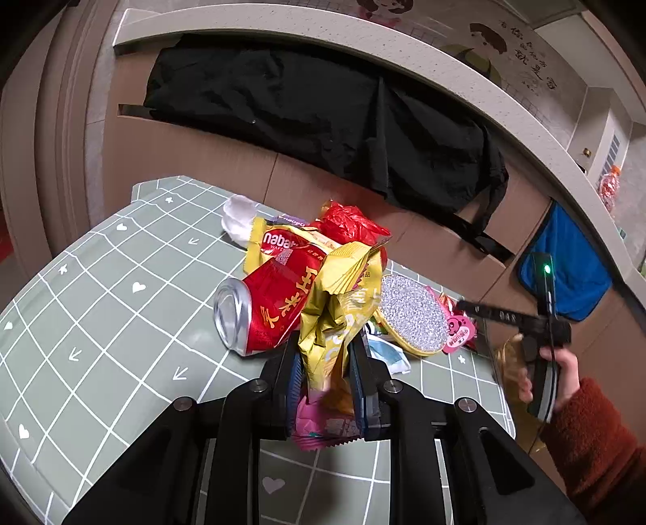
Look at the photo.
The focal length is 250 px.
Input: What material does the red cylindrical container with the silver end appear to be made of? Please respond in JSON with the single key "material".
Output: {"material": "metal"}
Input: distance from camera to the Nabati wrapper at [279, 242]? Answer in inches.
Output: 9.2 in.
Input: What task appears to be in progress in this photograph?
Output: Picking up or sorting rubbish
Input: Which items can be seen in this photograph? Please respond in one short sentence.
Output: The photograph shows a red can, shiny wrappers, a glittery oval object, a checked surface, black cloth, a blue item, black gripper jaws and a person's hand holding a black device.
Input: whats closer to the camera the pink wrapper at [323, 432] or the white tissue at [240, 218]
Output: The pink wrapper.
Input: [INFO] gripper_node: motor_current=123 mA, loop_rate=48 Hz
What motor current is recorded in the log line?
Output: The recorded motor current is 123 mA.
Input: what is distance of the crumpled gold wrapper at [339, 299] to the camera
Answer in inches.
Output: 3.6 in.
